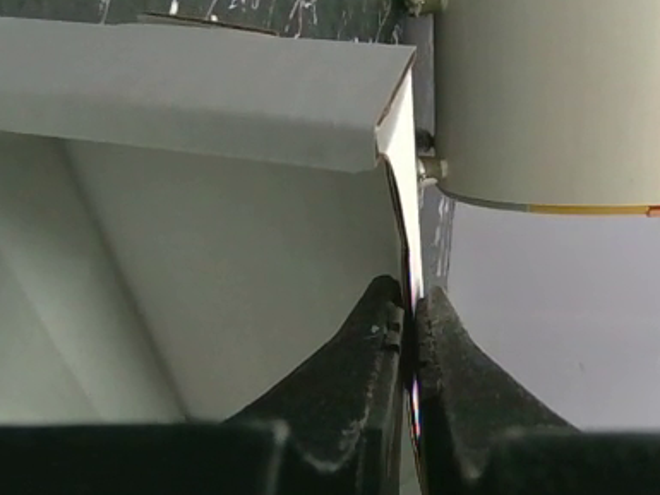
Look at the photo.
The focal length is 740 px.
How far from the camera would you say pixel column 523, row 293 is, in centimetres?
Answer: 85.0 centimetres
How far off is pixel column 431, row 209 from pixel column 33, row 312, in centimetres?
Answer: 55.9 centimetres
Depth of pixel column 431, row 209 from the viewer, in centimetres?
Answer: 69.8 centimetres
